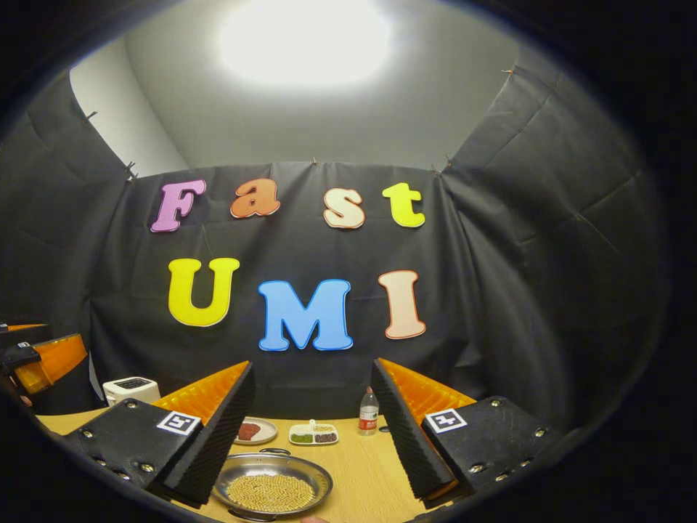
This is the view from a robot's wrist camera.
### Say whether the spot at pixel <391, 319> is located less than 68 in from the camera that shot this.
yes

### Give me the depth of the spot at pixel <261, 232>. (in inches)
37.6 in

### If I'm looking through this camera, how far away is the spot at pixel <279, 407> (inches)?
27.6 in

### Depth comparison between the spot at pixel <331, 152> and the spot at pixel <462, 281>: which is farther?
the spot at pixel <331, 152>

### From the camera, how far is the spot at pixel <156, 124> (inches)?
56.0 in

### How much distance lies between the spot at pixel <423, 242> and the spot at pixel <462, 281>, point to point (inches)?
10.6 in

